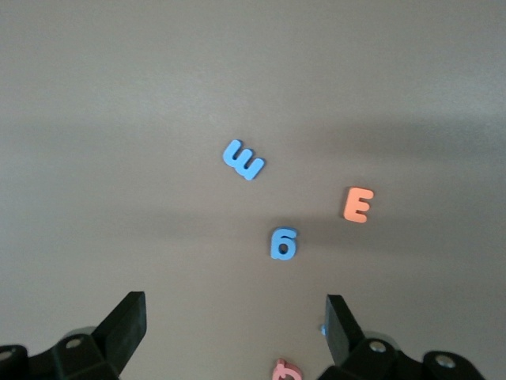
fingertips → the blue m-shaped letter located at (232, 160) (cm) ... 15.9
the small blue letter located at (285, 235) left or right of hand ... right
the small blue letter located at (285, 235) depth along approach from the gripper tips (cm) ... 13.6
